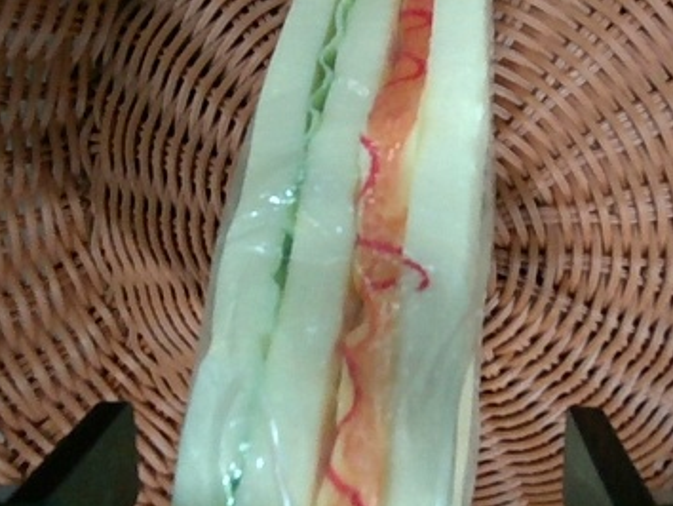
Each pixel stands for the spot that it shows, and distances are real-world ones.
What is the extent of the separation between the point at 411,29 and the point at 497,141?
0.050 meters

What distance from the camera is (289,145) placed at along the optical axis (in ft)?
0.506

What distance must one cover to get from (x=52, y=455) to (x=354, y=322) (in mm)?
58

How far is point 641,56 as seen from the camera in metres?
0.182

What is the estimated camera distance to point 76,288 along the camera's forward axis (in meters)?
0.252

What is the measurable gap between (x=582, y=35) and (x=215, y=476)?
0.137 metres

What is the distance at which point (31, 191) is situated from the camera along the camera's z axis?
0.235 metres

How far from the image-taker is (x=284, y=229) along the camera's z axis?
0.145m

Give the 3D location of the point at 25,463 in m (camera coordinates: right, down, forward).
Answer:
(-0.095, 0.064, 0.244)

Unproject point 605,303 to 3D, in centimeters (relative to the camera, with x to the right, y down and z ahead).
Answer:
(7.7, 1.5, 20.7)

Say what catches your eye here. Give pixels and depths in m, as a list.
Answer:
- sandwich (362,352): 0.132 m

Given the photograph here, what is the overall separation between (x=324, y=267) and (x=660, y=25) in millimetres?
113

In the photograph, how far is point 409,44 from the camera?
157 millimetres

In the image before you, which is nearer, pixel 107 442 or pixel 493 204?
pixel 107 442

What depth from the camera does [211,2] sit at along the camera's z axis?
0.209 metres

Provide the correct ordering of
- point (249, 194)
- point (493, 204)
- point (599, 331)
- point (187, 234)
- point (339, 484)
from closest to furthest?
point (339, 484) → point (249, 194) → point (493, 204) → point (599, 331) → point (187, 234)

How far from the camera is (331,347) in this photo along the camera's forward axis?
13.3 cm

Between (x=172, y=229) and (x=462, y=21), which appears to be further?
(x=172, y=229)
